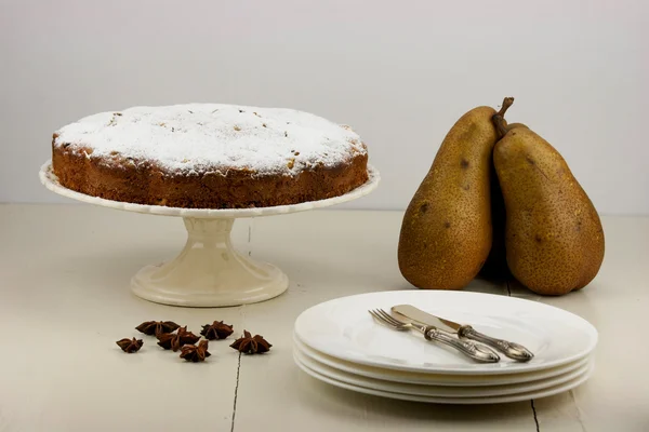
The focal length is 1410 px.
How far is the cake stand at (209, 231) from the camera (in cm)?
108.3
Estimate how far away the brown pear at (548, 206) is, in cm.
107.9
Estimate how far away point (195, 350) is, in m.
0.930
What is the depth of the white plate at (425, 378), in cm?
81.9
